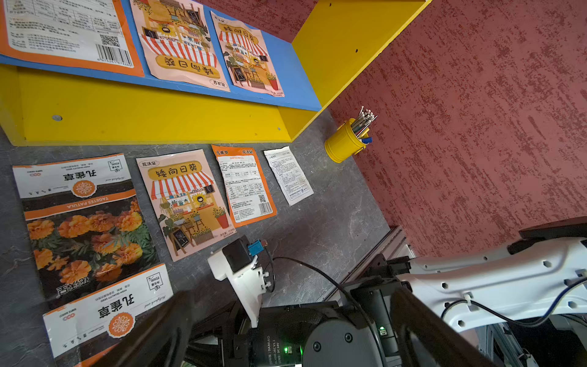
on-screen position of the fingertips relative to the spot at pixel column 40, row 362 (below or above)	Above
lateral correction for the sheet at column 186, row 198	Left
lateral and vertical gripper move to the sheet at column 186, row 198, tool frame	Left by 0.187 m, down by 0.102 m
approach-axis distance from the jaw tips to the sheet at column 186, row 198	0.255 m
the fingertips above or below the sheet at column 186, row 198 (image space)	Below
